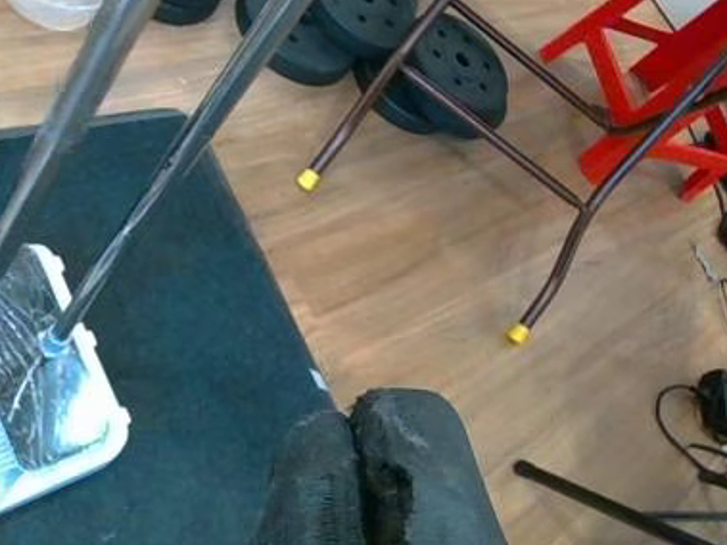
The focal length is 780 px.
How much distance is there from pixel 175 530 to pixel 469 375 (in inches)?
19.10

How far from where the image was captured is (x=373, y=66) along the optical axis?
48.04 inches

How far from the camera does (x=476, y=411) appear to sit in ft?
3.524

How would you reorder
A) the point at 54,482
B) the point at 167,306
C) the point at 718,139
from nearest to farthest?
the point at 54,482 → the point at 167,306 → the point at 718,139

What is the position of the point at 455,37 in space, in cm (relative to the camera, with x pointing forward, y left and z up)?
(126.7, -14.7, 37.6)

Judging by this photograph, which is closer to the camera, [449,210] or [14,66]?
[14,66]

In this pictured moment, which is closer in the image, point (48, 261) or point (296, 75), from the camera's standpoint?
point (48, 261)

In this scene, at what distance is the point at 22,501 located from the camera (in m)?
0.686

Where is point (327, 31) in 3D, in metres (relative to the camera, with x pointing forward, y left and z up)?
(1.188, 0.055, 0.365)

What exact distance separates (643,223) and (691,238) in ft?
0.445

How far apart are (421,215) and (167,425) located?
0.533m

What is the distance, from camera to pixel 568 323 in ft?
4.126

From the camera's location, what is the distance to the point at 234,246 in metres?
0.967

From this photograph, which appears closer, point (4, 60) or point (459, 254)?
point (4, 60)

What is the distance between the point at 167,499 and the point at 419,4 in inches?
37.14

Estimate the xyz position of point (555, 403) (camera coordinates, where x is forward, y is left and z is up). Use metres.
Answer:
(1.165, -0.285, -0.195)

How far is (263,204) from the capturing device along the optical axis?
103.2 centimetres

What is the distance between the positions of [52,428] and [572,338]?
0.835 metres

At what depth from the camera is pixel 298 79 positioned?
1.164 metres

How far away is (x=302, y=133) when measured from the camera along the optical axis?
3.691 feet

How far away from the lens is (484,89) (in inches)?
49.42

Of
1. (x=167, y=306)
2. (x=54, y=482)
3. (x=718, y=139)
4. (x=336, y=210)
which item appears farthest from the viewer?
(x=718, y=139)

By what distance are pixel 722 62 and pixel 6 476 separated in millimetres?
1047
